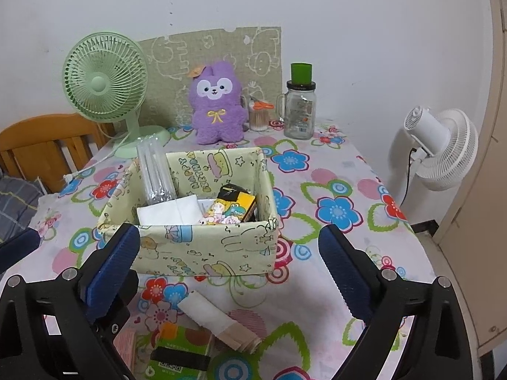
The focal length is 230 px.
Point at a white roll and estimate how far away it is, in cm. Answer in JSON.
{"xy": [219, 319], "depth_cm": 19.3}
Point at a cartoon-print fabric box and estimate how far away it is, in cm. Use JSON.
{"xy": [208, 253], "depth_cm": 22.1}
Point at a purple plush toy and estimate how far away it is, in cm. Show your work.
Pixel: (218, 106)
Edge pixels: (192, 107), (240, 100)
Size in pixels = √((240 − 192)² + (107 − 100)²) = 49 px
Real size ≈ 12.4 cm
Depth = focal length × real size ÷ size in pixels = 230 × 12.4 ÷ 49 = 58.2 cm
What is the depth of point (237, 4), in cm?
50.3
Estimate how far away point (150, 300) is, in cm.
22.8
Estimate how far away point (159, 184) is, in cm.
30.0
